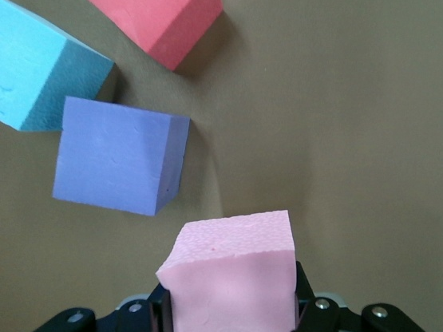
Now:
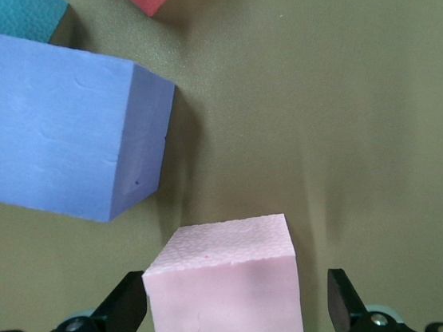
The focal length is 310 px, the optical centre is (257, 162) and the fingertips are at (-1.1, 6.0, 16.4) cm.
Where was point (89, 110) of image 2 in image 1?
[142, 145]
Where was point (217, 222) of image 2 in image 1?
[223, 217]
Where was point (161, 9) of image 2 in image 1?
[179, 65]
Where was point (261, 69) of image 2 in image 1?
[251, 107]
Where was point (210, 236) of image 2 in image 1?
[216, 231]
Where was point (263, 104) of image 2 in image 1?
[253, 132]
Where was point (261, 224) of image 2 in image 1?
[265, 220]
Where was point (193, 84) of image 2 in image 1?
[203, 118]
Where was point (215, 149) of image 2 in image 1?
[219, 164]
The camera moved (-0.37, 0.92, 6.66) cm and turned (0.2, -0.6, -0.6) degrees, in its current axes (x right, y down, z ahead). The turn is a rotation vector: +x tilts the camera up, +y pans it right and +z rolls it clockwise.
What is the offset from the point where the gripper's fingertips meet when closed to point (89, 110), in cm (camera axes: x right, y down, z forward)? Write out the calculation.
In image 1: (142, 145)
Lens distortion: small
Corrected for the turn = (142, 145) rotated by (-0.2, 0.6, 0.6) degrees = (146, 145)
Disparity in x = 146 - 89 = 57 px
Pixels from centre = 146 - 257 = -111 px
Depth = (focal length * move right - pixels from centre * move ahead) / disparity = (310 * (-0.37) - (-111) * 6.66) / 57 = (-114.7 - (-739.26)) / 57 = 624.56 / 57 = 11.0 cm
Right of the camera = (x - centre x) * depth / focal length = (89 - 257) * 11.0 / 310 = -6.0 cm
Down from the camera = (y - centre y) * depth / focal length = (110 - 162) * 11.0 / 310 = -1.8 cm
From the fingertips = (right, down, depth) - fingertips = (-6.0, -1.8, 11.0) - (-1.1, 6.0, 16.4) = (-4.9, -7.8, -5.4) cm
Between the fingers? no
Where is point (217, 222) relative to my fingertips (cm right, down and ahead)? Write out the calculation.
In image 1: (223, 217)
Lens distortion: small
Corrected for the turn = (223, 217) rotated by (-0.2, 0.6, 0.6) degrees = (226, 218)
Disparity in x = 226 - 217 = 9 px, too small to triangulate
Estimated depth ≈ 17.2 cm
Right of the camera = (x - centre x) * depth / focal length = (217 - 257) * 17.2 / 310 = -2.2 cm
Down from the camera = (y - centre y) * depth / focal length = (222 - 162) * 17.2 / 310 = 3.3 cm
From the fingertips = (right, down, depth) - fingertips = (-2.2, 3.3, 17.2) - (-1.1, 6.0, 16.4) = (-1.1, -2.7, 0.8) cm
Between the fingers? no
